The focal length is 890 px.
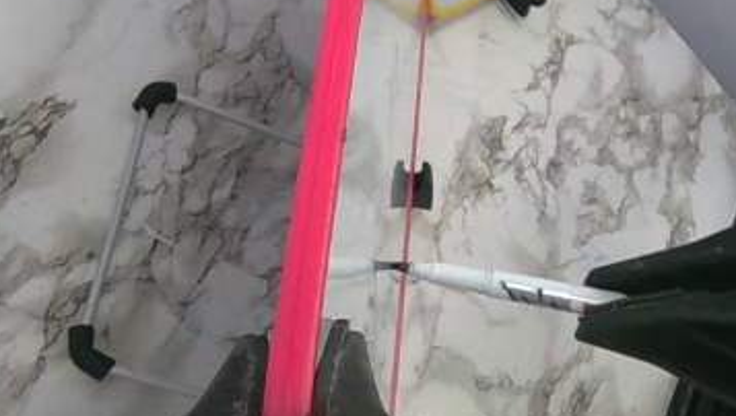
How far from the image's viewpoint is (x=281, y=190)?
18.33 inches

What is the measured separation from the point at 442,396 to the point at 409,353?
0.098 feet

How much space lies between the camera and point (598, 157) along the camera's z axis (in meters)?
0.67

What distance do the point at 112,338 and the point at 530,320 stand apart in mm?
267

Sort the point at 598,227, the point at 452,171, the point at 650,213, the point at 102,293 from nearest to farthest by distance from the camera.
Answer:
the point at 102,293 < the point at 452,171 < the point at 598,227 < the point at 650,213

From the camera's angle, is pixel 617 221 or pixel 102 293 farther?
pixel 617 221

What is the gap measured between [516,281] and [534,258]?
262 mm

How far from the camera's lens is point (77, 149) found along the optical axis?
15.96 inches

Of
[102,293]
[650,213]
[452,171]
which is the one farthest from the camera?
[650,213]

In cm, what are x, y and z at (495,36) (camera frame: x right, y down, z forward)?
(9.2, -12.4, 65.4)

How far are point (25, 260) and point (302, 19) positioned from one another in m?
0.24

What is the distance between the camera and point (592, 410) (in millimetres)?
541

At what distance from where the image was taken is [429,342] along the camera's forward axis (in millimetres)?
486

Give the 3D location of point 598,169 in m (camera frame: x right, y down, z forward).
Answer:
(0.168, -0.027, 0.660)

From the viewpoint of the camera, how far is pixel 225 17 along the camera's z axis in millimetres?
498

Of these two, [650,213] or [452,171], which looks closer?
[452,171]

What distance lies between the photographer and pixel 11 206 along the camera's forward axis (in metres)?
0.37

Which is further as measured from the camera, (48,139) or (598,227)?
(598,227)

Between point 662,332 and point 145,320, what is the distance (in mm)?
217

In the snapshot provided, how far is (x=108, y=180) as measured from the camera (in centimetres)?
40.9

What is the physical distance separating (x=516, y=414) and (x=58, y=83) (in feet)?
0.99

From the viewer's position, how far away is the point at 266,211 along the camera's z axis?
455 millimetres

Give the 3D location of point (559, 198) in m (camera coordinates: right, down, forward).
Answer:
(0.131, -0.006, 0.616)
